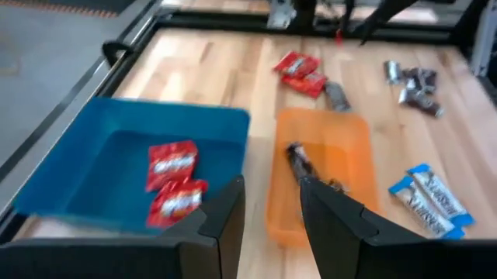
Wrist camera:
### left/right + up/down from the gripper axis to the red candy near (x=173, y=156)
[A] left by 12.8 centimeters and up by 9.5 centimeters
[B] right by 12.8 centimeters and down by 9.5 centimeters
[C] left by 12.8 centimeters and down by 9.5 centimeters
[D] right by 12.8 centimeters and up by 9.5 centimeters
[C] left by 12.8 centimeters and down by 9.5 centimeters

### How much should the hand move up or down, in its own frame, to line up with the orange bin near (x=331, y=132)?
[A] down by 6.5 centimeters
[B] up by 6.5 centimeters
[A] down by 6.5 centimeters

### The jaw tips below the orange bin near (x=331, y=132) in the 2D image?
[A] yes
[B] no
[A] yes

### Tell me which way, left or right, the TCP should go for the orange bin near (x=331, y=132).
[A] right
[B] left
[A] right

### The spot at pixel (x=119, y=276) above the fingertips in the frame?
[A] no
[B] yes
[A] no

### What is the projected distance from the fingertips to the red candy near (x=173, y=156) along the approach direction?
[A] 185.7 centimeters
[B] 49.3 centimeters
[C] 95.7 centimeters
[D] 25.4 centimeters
[D] 25.4 centimeters

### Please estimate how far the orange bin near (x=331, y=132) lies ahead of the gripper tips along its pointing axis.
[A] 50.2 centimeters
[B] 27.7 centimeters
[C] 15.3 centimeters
[B] 27.7 centimeters

